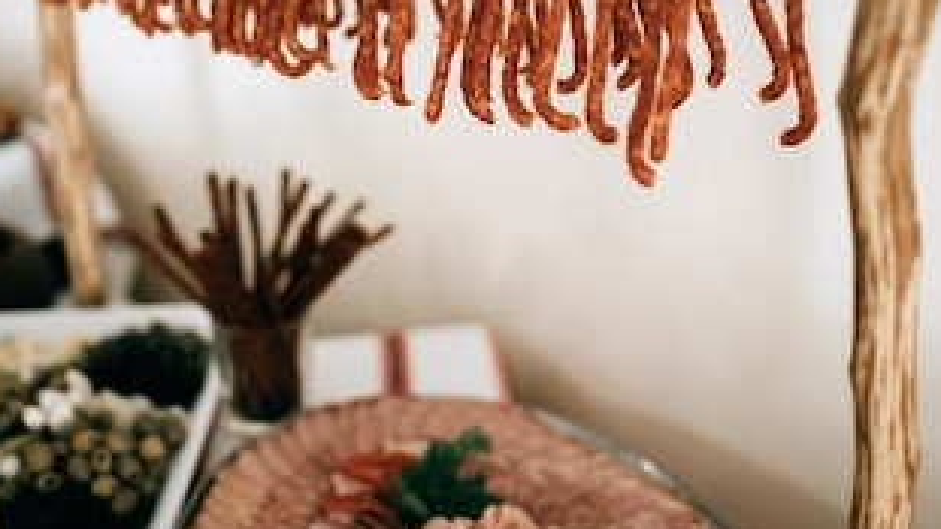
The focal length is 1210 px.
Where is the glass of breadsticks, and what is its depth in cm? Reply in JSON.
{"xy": [258, 282], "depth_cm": 84.1}
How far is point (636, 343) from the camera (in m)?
0.908
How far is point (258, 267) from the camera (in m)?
0.837
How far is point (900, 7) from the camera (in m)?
0.486
